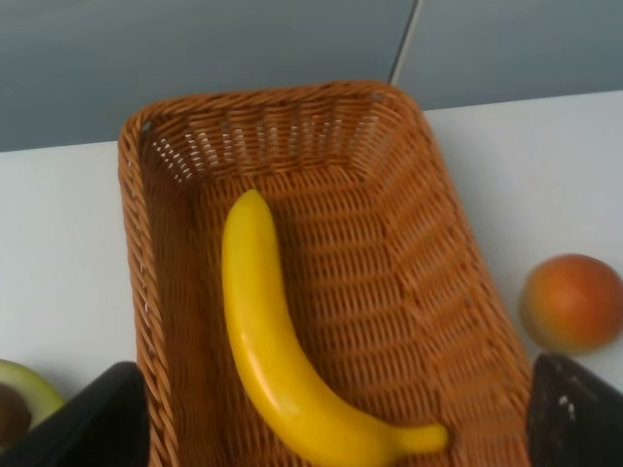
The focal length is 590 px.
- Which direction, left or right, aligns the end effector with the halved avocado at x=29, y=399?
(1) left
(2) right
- 1
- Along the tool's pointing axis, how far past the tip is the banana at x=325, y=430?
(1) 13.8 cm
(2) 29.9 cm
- 1
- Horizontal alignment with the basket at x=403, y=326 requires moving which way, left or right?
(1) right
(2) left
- 1
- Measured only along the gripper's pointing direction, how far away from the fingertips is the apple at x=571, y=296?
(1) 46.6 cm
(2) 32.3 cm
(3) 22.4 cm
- 3
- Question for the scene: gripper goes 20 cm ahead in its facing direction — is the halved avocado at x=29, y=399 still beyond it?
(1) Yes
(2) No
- 2
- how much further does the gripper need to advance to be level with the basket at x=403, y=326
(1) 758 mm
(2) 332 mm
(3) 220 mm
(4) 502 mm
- 3
